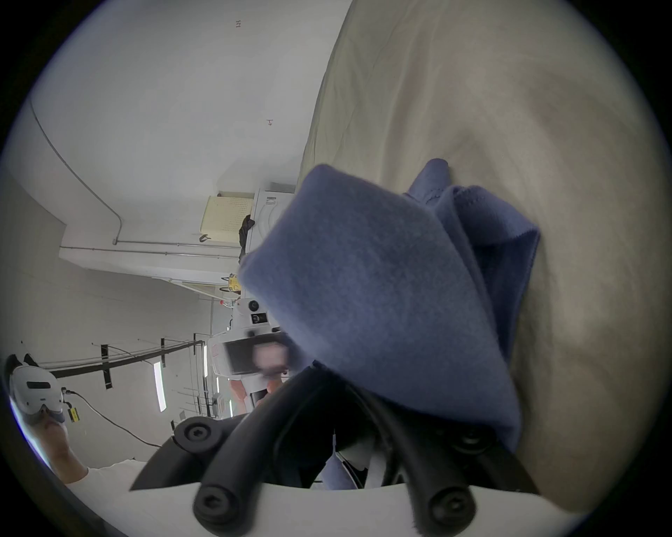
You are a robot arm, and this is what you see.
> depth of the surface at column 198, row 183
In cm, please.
143.7 cm.
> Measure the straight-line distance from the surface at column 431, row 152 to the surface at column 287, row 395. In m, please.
0.125 m.
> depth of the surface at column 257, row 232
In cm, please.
137.3 cm.
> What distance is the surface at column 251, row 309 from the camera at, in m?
0.246 m.
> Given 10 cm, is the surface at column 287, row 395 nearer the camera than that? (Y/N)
Y.
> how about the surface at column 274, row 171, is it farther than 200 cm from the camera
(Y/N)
N.
